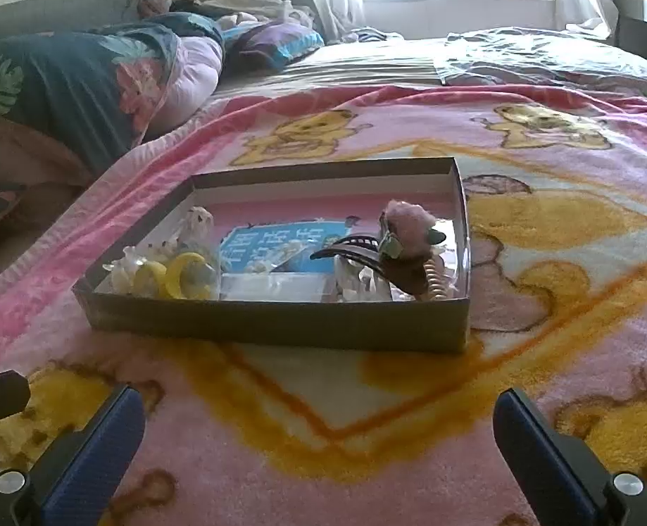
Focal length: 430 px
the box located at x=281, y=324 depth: 26cm
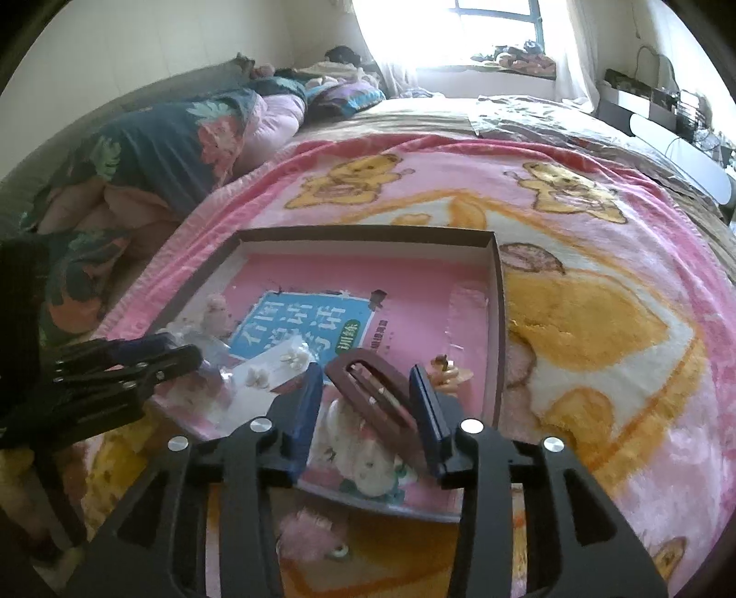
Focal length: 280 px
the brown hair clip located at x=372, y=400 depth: 14cm
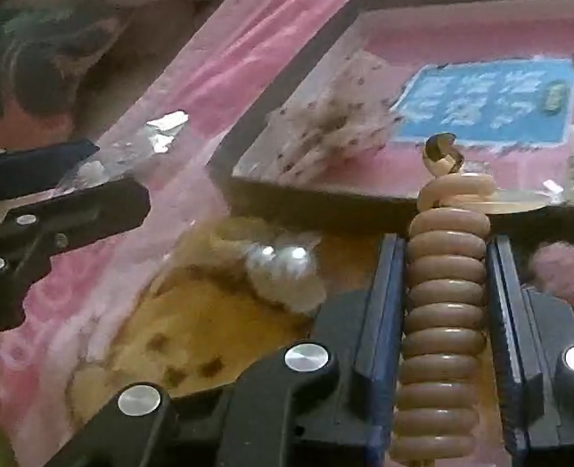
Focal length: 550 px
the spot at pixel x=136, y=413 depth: 8cm
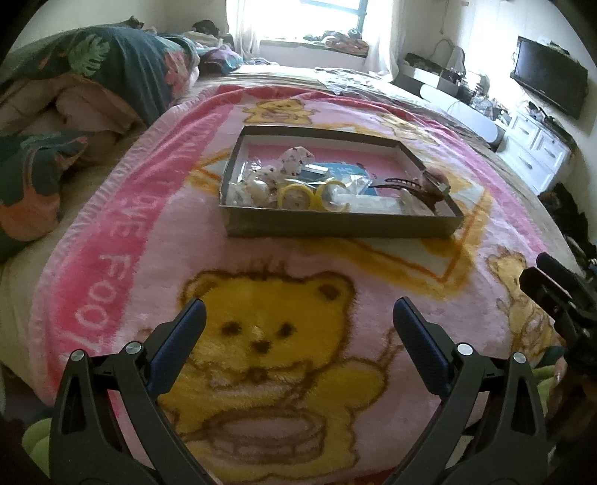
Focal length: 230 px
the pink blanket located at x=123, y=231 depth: 22cm
